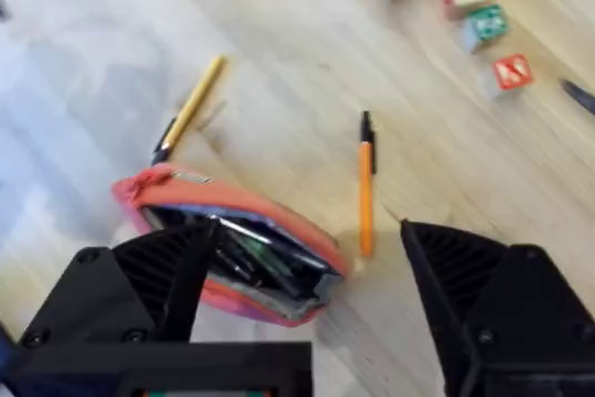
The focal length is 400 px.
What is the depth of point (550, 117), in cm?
39.7
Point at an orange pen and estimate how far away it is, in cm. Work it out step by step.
Pixel: (366, 152)
Endpoints: (367, 111), (367, 256)
Apparent size = 256 - 111 = 145 px
True size ≈ 14.5 cm
Distance = focal length × true size / apparent size = 400 × 14.5 / 145 = 40.0 cm
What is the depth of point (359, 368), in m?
0.39
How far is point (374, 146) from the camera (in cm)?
40.5
